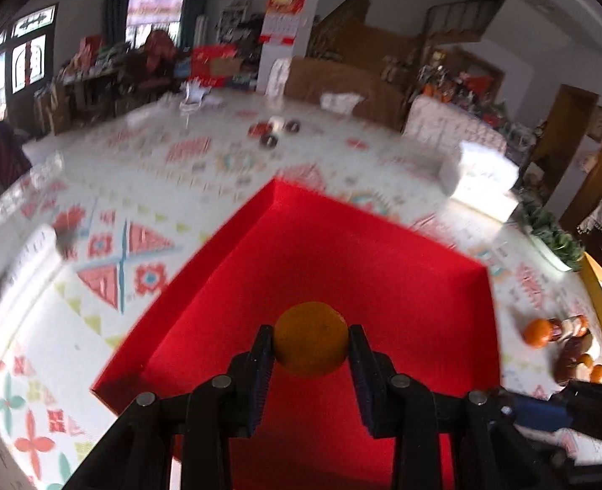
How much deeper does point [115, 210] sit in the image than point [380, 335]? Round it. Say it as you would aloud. five centimetres
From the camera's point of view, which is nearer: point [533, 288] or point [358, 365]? point [358, 365]
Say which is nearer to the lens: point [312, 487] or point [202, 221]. point [312, 487]
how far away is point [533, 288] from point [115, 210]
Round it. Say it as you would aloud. fifty-five centimetres
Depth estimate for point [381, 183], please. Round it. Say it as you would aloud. thirty-five centimetres
